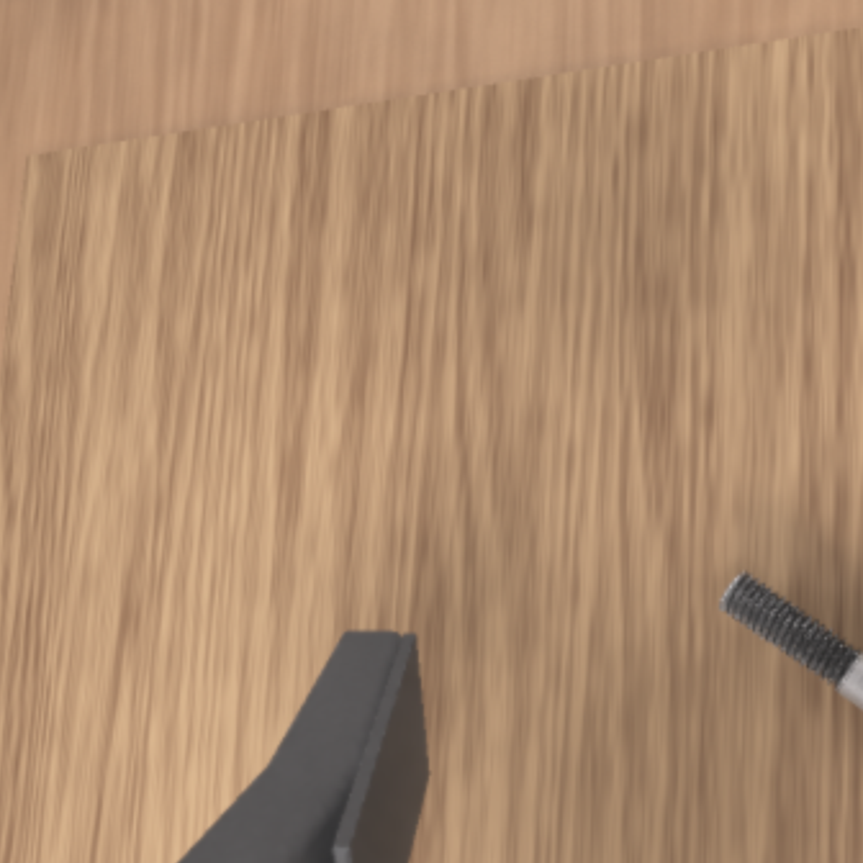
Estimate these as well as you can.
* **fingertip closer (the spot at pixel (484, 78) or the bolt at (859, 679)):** the bolt at (859, 679)
